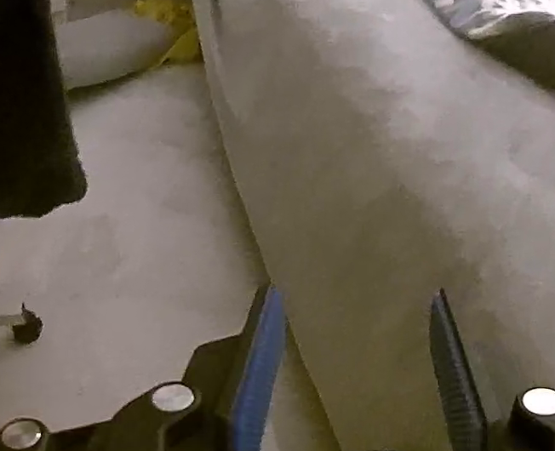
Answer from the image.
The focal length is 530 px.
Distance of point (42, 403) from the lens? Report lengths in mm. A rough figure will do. 645
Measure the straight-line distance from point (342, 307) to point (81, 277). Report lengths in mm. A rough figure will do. 483
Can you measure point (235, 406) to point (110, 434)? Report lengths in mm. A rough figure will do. 21
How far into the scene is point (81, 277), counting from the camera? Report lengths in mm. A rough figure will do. 821
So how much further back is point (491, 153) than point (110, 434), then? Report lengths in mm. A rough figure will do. 361
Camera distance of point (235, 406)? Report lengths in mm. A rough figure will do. 81
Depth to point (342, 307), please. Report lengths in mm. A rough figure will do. 537
